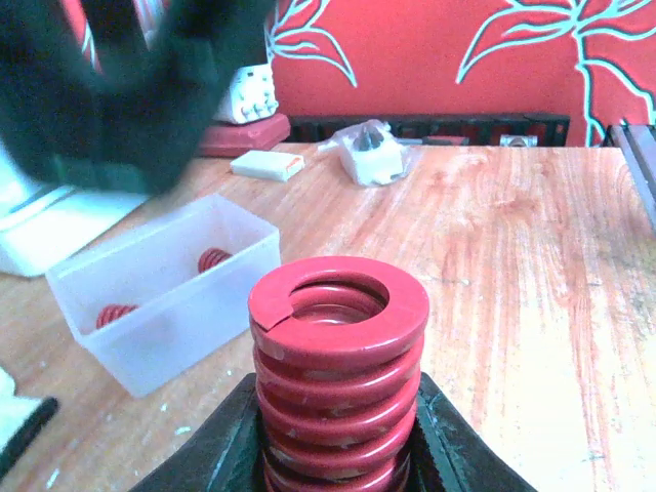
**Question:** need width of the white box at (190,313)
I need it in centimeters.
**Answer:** ~14 centimeters

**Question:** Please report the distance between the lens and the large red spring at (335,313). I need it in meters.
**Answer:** ~0.07 meters

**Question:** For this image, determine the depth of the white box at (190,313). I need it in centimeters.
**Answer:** ~27 centimeters

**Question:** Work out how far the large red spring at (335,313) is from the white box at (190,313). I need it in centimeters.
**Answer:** ~22 centimeters

